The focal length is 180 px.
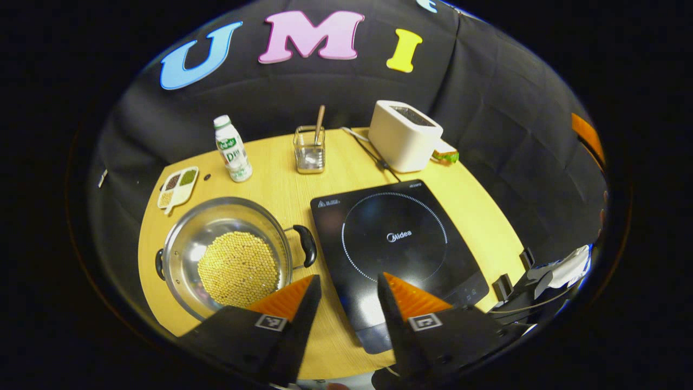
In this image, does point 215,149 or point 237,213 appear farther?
point 215,149

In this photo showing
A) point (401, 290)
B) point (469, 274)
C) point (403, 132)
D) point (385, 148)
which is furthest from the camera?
point (385, 148)

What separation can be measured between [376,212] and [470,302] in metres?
0.27

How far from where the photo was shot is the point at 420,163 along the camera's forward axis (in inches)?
17.30

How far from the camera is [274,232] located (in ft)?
0.91

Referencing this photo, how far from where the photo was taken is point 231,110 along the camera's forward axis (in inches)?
18.25

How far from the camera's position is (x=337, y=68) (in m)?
0.47

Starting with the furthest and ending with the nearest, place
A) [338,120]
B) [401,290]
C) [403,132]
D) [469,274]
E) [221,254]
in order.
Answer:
[338,120], [403,132], [221,254], [469,274], [401,290]

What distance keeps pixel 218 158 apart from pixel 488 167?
4.850ft

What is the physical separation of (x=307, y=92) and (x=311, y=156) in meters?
0.36

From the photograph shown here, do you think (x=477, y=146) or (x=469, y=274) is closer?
(x=469, y=274)

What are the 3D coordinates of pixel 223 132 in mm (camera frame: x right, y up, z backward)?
(-270, 166, -290)

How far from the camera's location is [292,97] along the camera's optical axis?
1.744 ft

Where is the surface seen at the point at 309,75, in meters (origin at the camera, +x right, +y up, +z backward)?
(-0.129, 0.510, -0.470)

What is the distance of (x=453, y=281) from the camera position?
0.727 feet

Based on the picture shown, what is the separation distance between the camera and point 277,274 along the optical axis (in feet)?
0.88

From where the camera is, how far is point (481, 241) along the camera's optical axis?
1.092ft

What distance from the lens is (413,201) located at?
335mm

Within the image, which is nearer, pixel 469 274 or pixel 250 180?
pixel 469 274

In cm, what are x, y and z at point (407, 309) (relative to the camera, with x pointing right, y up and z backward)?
(3.7, -7.5, -7.8)

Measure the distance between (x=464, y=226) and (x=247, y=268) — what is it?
50.5cm

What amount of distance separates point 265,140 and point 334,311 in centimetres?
61.3

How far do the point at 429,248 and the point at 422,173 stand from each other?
29.7 centimetres
